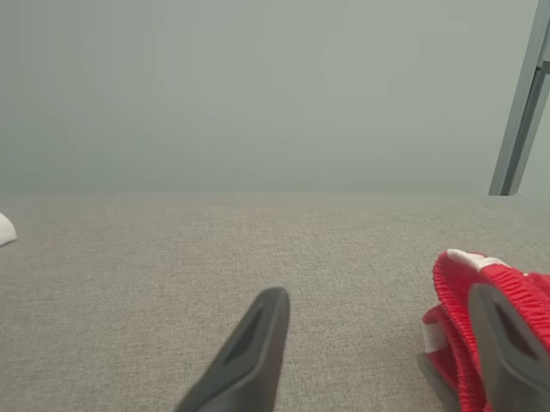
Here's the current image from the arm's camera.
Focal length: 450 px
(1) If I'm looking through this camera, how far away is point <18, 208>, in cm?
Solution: Around 43 centimetres.
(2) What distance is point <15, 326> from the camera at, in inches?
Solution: Around 11 inches.
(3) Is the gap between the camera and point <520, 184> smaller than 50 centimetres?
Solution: Nope.
